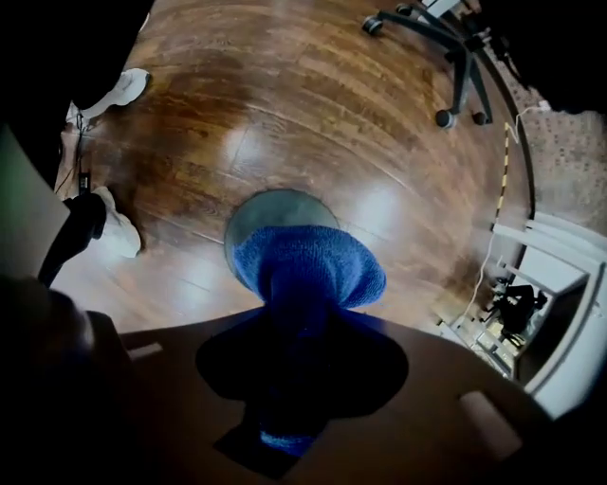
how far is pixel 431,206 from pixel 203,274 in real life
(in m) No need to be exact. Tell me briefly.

The 3D distance between pixel 203,274 and pixel 431,206 comes to 0.72 metres.

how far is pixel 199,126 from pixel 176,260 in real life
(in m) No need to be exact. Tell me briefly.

The 3D distance between pixel 176,260 and pixel 199,126 comes to 0.35 metres.

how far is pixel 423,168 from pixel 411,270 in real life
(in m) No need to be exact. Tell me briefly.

The 3D distance between pixel 411,270 and pixel 423,168 comes to 0.34 metres.

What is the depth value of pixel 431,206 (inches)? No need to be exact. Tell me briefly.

Seen from the camera, pixel 431,206 lies at a depth of 15 inches.

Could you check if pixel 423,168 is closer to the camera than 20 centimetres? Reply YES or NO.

NO

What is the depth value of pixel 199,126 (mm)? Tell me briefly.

From the viewpoint of this photo, pixel 199,126 is 235 millimetres away.

